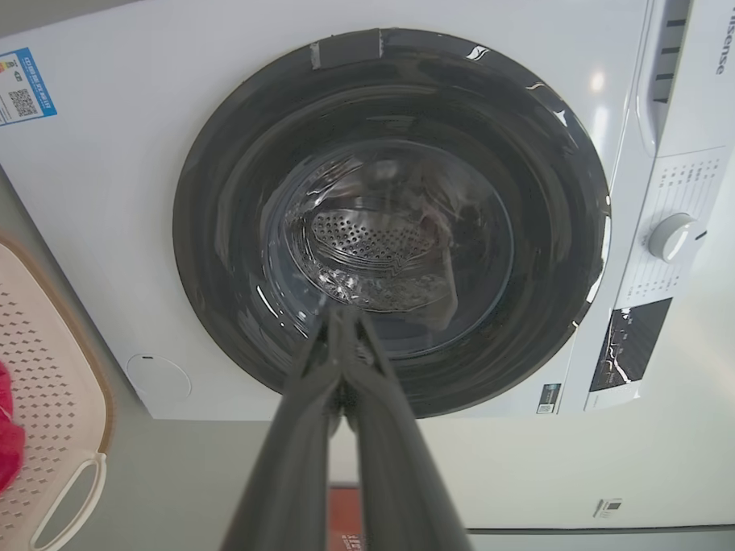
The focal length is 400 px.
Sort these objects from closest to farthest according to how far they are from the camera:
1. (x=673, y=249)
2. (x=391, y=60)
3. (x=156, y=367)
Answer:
(x=391, y=60), (x=673, y=249), (x=156, y=367)

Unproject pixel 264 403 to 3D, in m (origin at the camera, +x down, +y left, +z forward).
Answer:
(0.218, 0.175, 0.666)

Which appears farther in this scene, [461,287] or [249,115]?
[461,287]

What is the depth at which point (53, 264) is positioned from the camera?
55.0 cm

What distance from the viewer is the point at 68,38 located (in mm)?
400

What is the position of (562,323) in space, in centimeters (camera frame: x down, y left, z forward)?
(5.9, -23.8, 50.0)

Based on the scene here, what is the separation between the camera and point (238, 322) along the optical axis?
533mm

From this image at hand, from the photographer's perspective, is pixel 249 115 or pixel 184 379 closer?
pixel 249 115

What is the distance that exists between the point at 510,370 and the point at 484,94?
1.140 ft

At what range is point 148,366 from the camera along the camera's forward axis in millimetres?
637

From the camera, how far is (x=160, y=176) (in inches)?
18.39

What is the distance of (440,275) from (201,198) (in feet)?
1.035

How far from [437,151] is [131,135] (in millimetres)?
344

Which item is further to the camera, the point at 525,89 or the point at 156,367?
the point at 156,367

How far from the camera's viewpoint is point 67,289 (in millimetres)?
566

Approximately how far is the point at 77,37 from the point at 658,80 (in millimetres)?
595

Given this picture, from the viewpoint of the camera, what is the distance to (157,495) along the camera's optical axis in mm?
759

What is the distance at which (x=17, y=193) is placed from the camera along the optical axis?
19.36 inches

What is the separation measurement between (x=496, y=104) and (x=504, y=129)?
0.085 feet

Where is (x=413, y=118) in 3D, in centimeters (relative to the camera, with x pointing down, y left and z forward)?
(-15.7, -4.6, 40.9)

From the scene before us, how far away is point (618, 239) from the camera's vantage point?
0.501 meters

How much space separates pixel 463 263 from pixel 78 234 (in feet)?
1.677

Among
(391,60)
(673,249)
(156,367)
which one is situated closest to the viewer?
(391,60)
